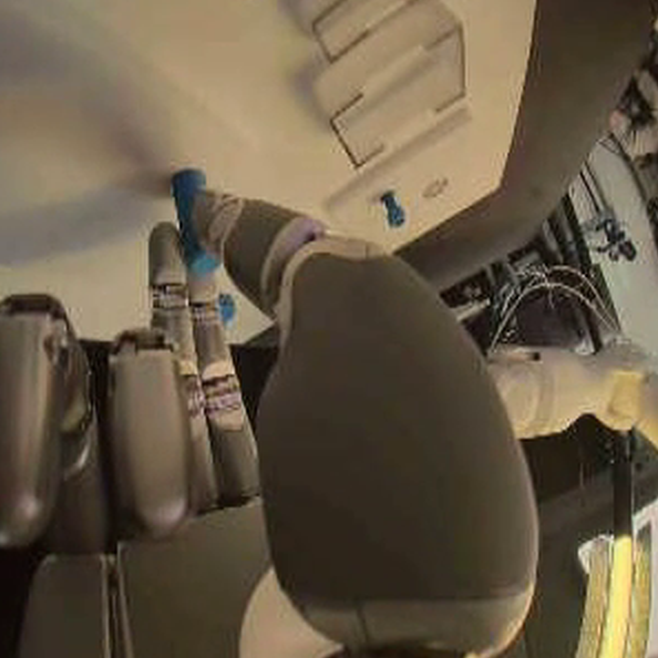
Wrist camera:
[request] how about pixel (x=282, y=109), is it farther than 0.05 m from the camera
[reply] yes
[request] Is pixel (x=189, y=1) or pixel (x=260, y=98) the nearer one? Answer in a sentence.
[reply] Of pixel (x=260, y=98) and pixel (x=189, y=1), the one nearer the lens is pixel (x=189, y=1).
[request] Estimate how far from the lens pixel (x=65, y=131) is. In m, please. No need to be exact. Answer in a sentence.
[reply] The distance between the lens and pixel (x=65, y=131) is 0.07 m.
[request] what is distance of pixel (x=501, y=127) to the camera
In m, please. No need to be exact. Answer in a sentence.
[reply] The distance between the camera and pixel (x=501, y=127) comes out to 0.20 m.
